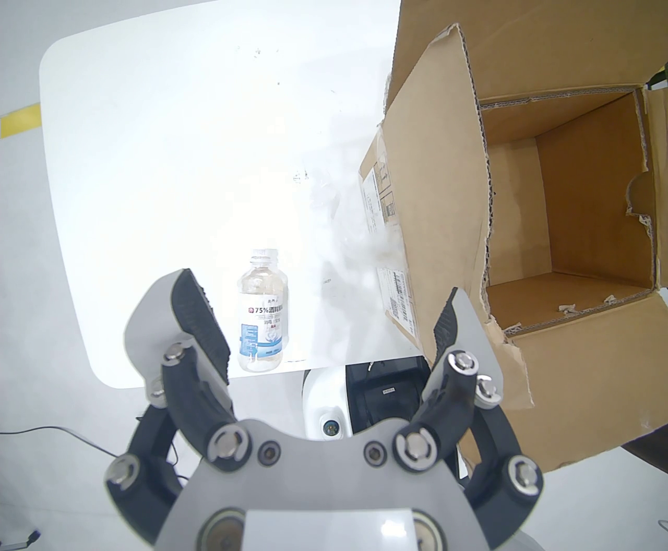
From where the picture was taken, the printed label located at (261, 312) is about thirty-five centimetres away.
From where the picture was taken, the cardboard box is about thirty-seven centimetres away.
From where the picture was taken, the bottle located at (261, 286) is about thirty-five centimetres away.
